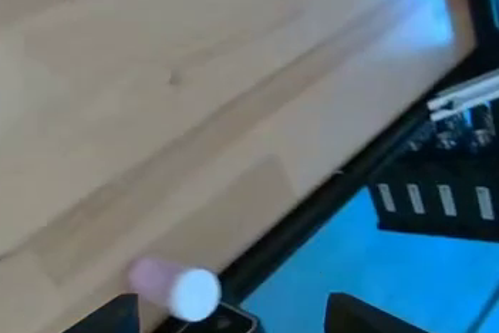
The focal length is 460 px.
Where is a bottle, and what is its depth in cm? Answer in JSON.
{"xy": [176, 288], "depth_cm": 22.6}
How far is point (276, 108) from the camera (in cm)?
32.7
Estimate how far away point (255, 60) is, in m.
0.31
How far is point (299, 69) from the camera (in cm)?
33.5
